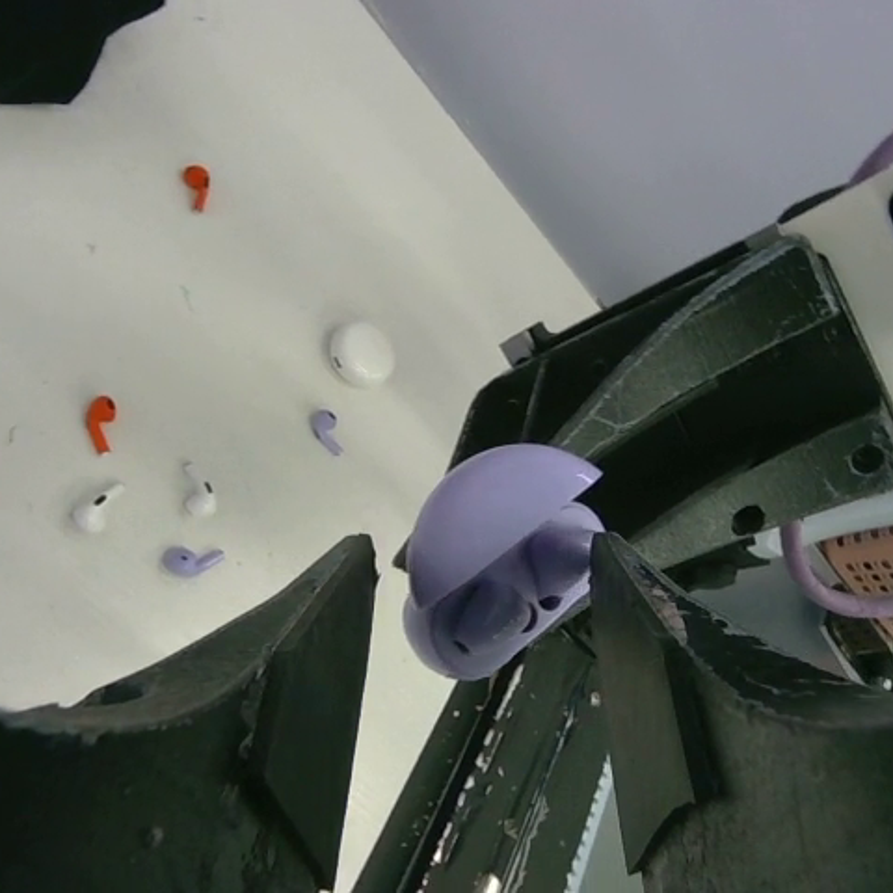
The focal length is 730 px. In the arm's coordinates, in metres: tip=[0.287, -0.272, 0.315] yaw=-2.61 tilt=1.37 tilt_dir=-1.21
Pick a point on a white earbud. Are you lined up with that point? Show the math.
White earbud: at (88, 512)
Going straight down, the gripper lands at: (477, 538)
Gap right in the picture: about -0.025 m
Gap up in the picture: about 0.081 m
Picture right, in the arm's axes = (cos(yaw), sin(yaw)) = (cos(-2.61), sin(-2.61)) = (-0.862, -0.507)
Picture up, in the arm's axes = (-sin(yaw), cos(yaw)) = (0.507, -0.862)
Move = gap right * picture right + gap up * picture up = -0.025 * (-0.862, -0.507) + 0.081 * (0.507, -0.862) = (0.063, -0.057) m
New position = tip + move = (0.287, -0.272) + (0.063, -0.057) = (0.350, -0.329) m
Distance to move = sqrt(0.063^2 + (-0.057)^2) = 0.085 m
Lined up (within 0.02 m)? 0.085 >= 0.02, so no
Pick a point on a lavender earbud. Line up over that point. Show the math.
Lavender earbud: at (183, 562)
Going straight down, the gripper lands at: (477, 538)
Gap right in the picture: about 0.028 m (as if seen from straight overhead; perspective puts the point's pixel left of the landing spot)
Gap up in the picture: about 0.065 m (as if seen from straight overhead; perspective puts the point's pixel below the landing spot)
Picture right, in the arm's axes = (cos(yaw), sin(yaw)) = (cos(-2.61), sin(-2.61)) = (-0.862, -0.507)
Picture up, in the arm's axes = (-sin(yaw), cos(yaw)) = (0.507, -0.862)
Move = gap right * picture right + gap up * picture up = 0.028 * (-0.862, -0.507) + 0.065 * (0.507, -0.862) = (0.009, -0.070) m
New position = tip + move = (0.287, -0.272) + (0.009, -0.070) = (0.296, -0.342) m
Distance to move = sqrt(0.009^2 + (-0.070)^2) = 0.071 m
Lined up before the move (within 0.02 m)? 0.071 >= 0.02, so no
